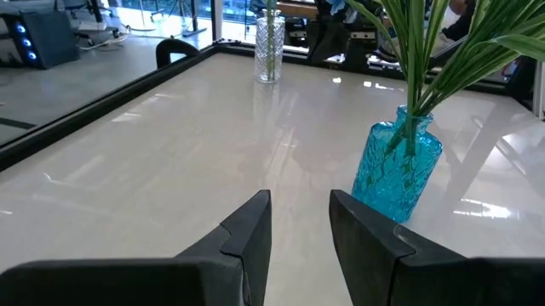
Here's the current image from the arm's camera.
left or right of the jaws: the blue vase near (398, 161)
right
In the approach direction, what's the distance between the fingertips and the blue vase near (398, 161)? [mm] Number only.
134
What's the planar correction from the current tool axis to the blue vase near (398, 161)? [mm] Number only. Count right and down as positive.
(100, 34)
